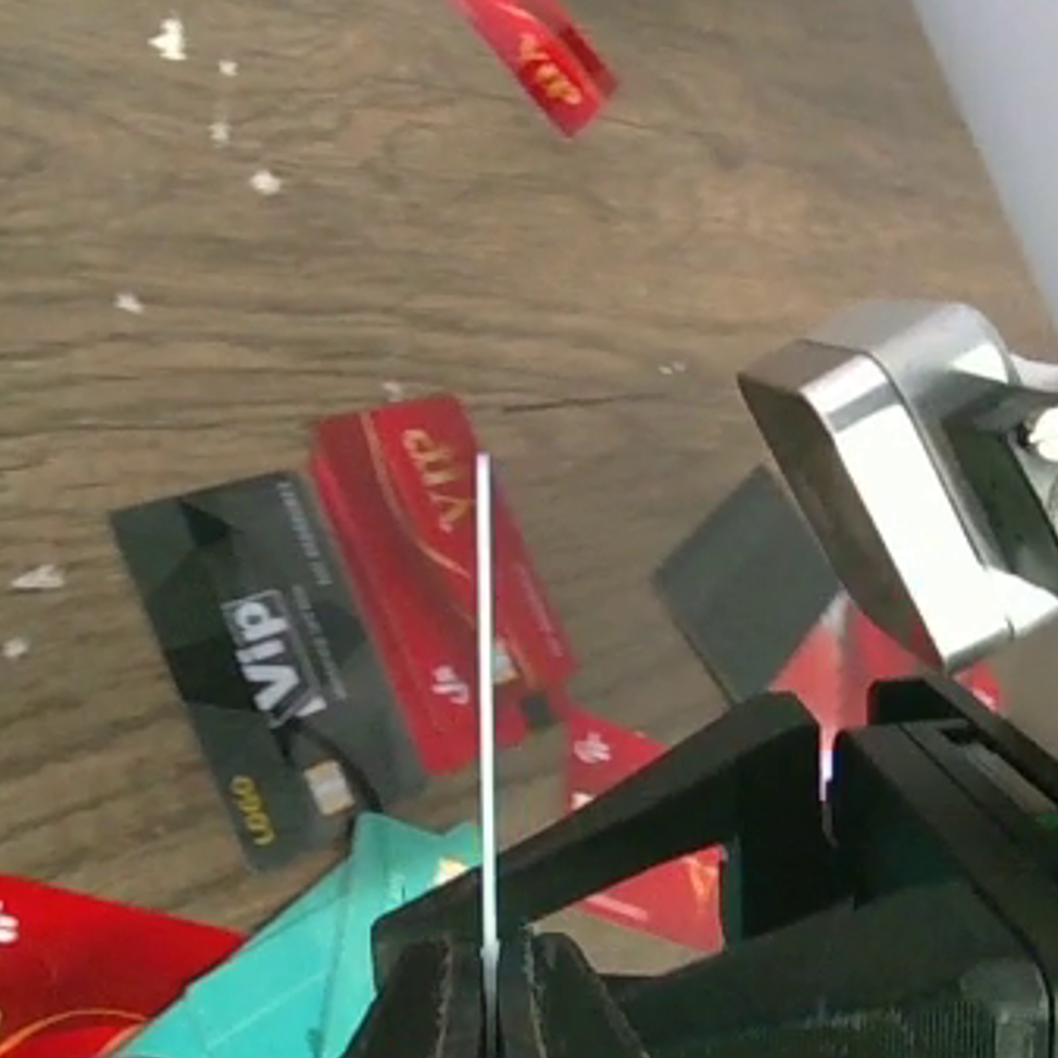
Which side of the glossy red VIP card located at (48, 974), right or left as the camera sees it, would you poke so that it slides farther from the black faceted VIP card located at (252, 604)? right
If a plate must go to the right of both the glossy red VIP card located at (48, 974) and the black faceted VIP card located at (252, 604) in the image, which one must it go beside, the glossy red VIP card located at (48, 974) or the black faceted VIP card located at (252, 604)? the black faceted VIP card
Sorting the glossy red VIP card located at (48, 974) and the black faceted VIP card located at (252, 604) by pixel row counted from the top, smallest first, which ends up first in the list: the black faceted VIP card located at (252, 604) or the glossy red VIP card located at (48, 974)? the black faceted VIP card
